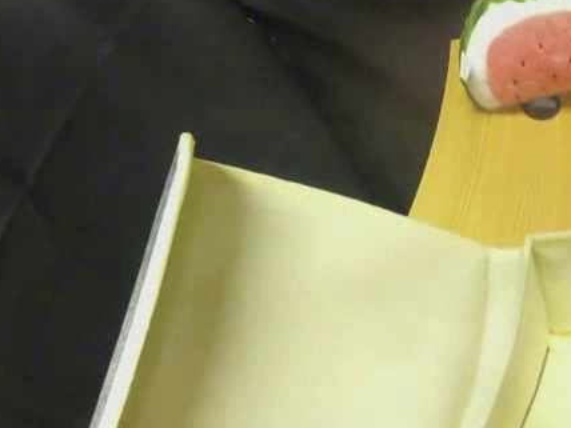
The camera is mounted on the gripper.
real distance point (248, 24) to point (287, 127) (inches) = 9.2
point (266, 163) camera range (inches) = 31.4
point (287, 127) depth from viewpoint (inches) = 32.5
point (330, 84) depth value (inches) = 34.1
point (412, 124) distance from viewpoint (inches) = 34.1
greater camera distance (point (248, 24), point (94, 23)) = point (248, 24)
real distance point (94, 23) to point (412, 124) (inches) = 24.4
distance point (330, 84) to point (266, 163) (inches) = 9.8
